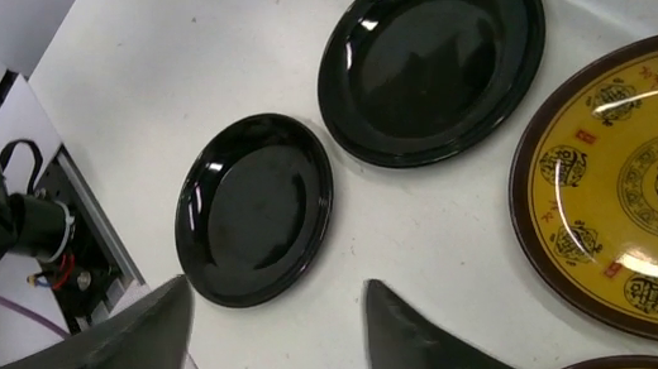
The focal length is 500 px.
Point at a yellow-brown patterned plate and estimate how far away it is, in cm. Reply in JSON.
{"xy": [608, 163], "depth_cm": 25.6}
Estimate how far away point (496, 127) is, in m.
0.279
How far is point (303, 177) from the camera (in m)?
0.362
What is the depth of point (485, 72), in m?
0.300
